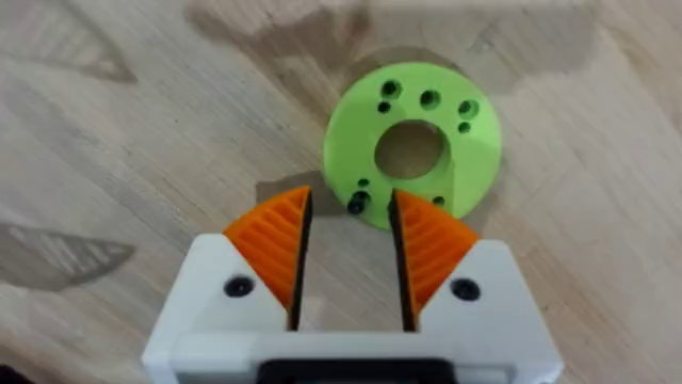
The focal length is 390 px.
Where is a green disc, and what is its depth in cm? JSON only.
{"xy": [410, 91], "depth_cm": 18.8}
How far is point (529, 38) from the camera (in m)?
0.20
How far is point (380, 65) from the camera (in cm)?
20.0
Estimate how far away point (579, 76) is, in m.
0.20
